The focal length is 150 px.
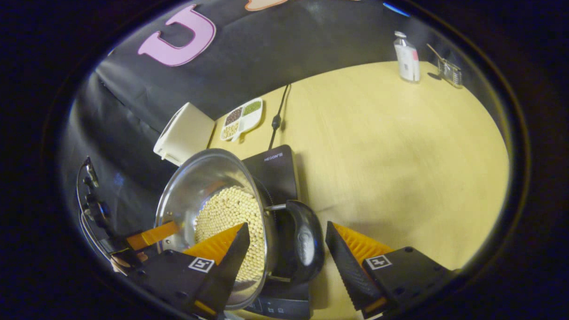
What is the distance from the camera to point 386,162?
201mm

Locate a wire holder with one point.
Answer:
(449, 71)

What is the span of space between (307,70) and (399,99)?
30.4 centimetres

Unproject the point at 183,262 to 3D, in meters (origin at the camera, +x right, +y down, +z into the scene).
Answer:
(-0.065, 0.072, 0.055)

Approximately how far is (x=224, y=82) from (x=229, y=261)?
0.529 metres

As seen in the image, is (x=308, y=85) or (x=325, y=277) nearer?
(x=325, y=277)

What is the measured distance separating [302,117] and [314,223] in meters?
0.300

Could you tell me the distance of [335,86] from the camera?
353 millimetres

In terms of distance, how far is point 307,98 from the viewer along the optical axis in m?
0.379

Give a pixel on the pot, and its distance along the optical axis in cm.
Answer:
(206, 181), 25.7 cm

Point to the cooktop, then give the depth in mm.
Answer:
[276, 169], 228 mm

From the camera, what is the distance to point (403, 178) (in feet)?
0.569

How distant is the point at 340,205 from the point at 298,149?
147 millimetres

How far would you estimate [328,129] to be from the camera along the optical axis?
290 millimetres

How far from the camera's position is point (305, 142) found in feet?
0.986

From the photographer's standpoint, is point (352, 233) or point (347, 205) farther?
point (347, 205)

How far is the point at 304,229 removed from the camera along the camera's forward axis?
0.096 m

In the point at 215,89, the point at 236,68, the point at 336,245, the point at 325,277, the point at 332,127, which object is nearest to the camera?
the point at 336,245

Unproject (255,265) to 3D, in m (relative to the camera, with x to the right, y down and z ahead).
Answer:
(-0.040, 0.159, 0.151)

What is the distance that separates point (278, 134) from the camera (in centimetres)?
35.1

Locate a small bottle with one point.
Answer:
(406,52)
